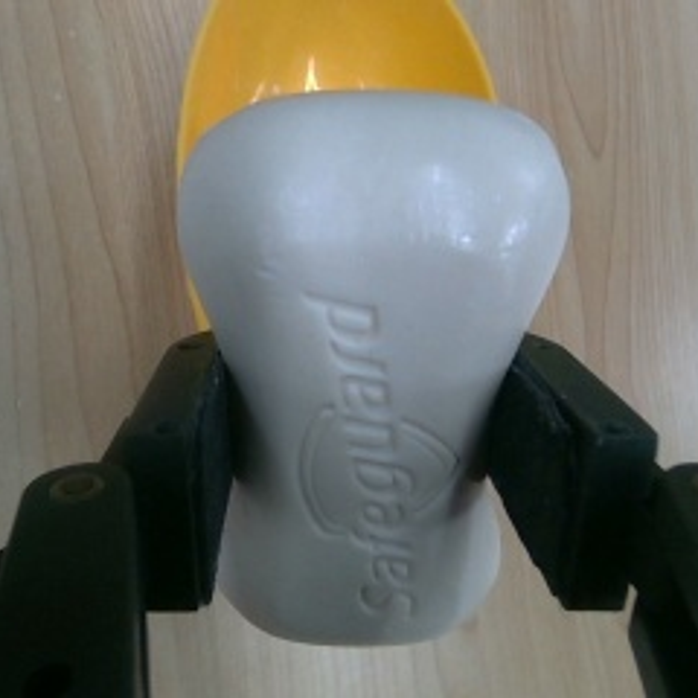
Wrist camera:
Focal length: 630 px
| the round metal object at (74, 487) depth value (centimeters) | 8.1 |
